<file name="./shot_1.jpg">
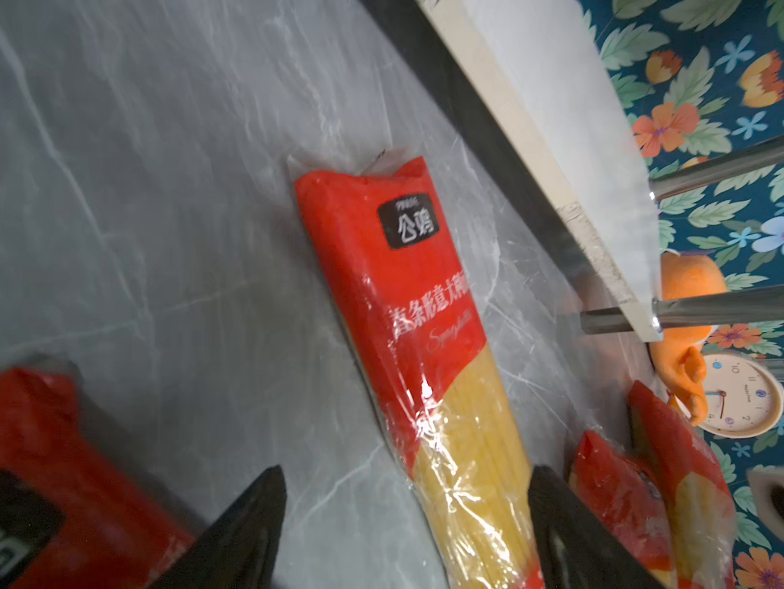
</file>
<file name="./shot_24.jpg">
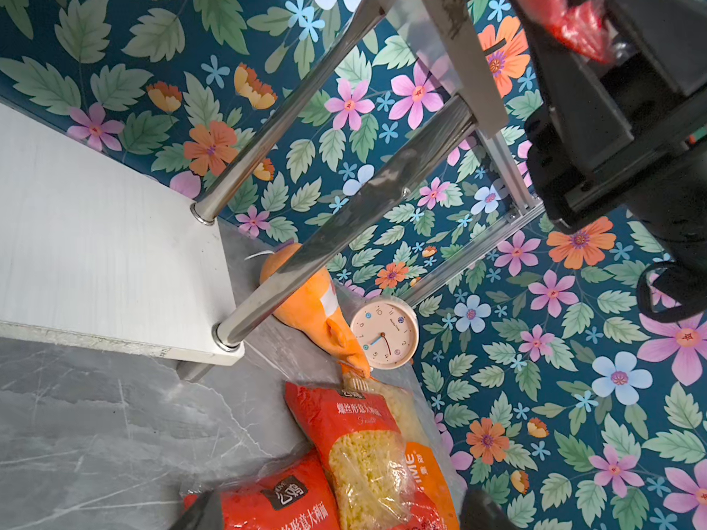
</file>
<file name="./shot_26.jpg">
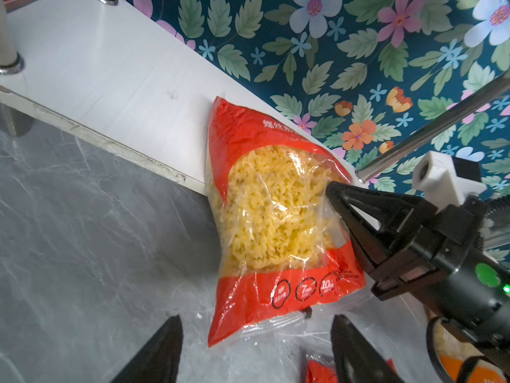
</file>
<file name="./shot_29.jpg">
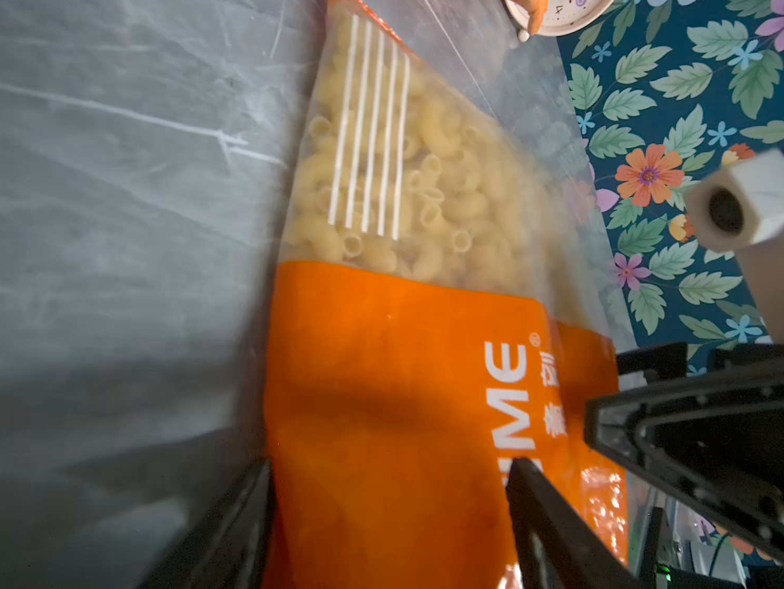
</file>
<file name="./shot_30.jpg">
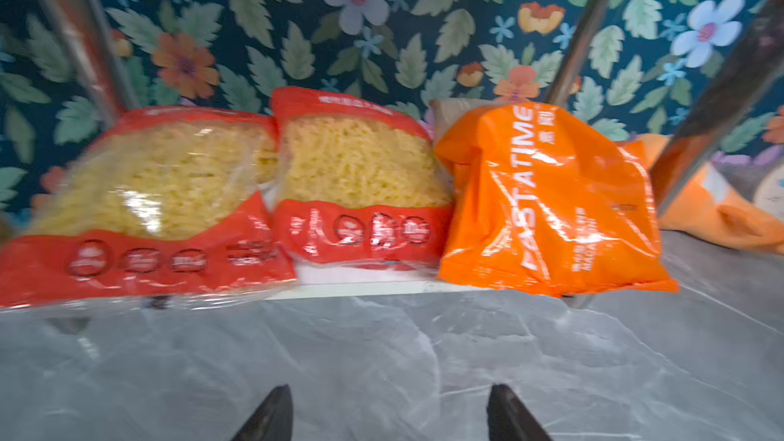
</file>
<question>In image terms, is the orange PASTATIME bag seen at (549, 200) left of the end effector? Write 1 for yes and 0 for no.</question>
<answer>0</answer>
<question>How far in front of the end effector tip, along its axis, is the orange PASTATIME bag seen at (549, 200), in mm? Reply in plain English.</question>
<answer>Counting only the direction the gripper points, the orange PASTATIME bag seen at (549, 200) is ahead of the jaw tips by 161 millimetres.</answer>
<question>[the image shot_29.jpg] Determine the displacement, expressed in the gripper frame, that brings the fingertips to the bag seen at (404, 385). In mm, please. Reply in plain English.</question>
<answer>For the jaws to reach the bag seen at (404, 385), they need to travel 3 millimetres right, 13 millimetres up and 20 millimetres forward.</answer>
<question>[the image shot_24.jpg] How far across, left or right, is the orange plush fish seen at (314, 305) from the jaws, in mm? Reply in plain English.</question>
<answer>Measured sideways from the fingers, the position of the orange plush fish seen at (314, 305) is 38 millimetres left.</answer>
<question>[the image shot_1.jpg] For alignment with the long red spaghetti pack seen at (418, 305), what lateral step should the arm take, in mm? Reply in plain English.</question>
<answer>Relative to the jaws, the side-to-side position of the long red spaghetti pack seen at (418, 305) is 5 millimetres right.</answer>
